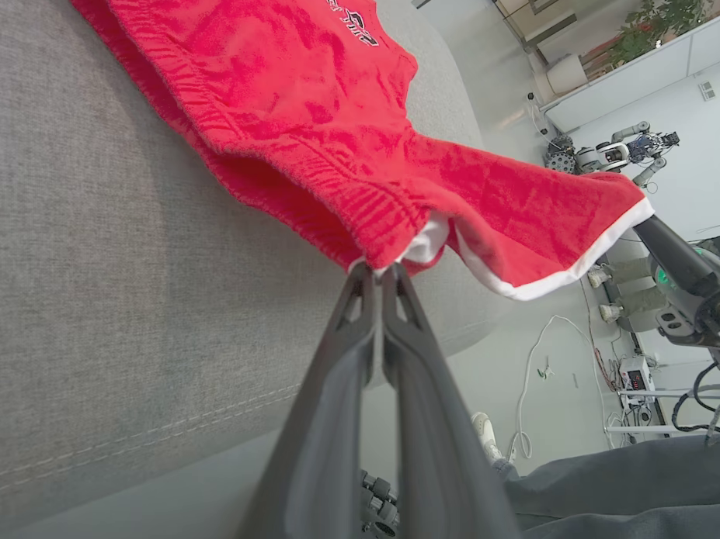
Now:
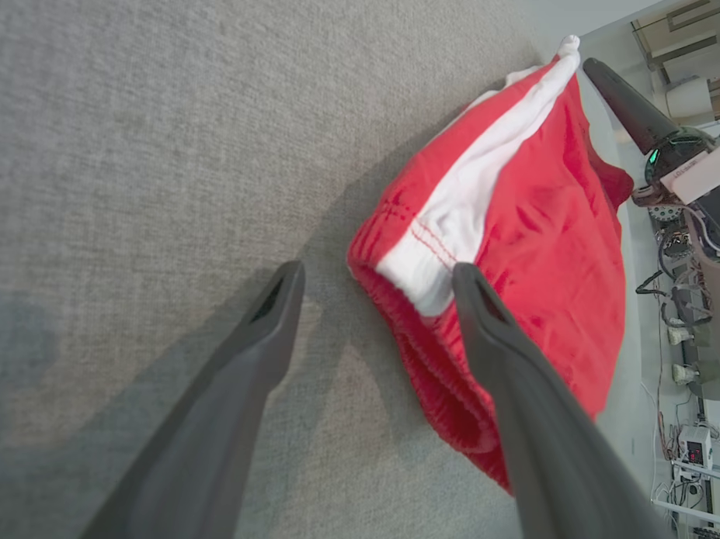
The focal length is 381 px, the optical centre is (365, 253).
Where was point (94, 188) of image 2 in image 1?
out of view
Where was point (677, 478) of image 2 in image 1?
[626, 406]
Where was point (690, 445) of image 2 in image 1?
[631, 374]
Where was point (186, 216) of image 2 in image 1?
out of view
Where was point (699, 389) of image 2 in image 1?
[628, 324]
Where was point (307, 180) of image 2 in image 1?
out of view
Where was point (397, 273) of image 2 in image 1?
moved
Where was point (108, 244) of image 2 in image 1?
out of view
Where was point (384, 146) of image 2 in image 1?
out of view
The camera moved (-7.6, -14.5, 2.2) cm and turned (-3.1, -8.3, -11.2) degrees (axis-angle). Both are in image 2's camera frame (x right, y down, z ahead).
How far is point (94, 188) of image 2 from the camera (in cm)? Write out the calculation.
Same point in image 1: out of view, so can't triangulate
Depth ≈ 7.8 cm
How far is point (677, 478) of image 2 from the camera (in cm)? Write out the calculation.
Same point in image 1: (626, 406)
Lens distortion: too large to triangulate
Depth ≈ 226.7 cm
